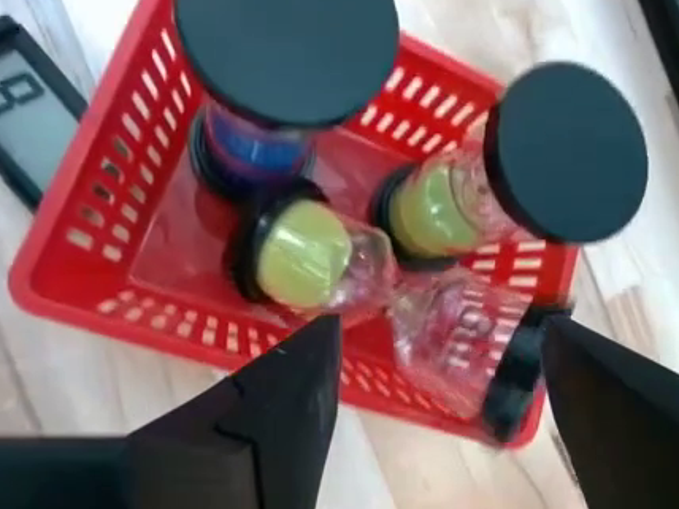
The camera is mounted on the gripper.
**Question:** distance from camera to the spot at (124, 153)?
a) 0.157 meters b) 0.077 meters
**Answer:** a

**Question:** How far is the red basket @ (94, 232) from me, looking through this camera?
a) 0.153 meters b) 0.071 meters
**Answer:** a

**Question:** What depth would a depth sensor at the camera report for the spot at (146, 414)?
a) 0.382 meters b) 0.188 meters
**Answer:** b

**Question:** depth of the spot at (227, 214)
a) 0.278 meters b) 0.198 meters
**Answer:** b

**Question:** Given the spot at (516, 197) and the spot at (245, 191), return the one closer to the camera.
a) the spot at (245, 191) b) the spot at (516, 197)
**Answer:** b

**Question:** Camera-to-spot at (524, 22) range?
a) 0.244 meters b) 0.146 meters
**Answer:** a

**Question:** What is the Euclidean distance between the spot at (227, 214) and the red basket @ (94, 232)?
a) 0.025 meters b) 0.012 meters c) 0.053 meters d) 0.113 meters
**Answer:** c

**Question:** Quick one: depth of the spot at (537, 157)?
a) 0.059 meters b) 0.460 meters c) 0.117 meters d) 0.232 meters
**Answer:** c

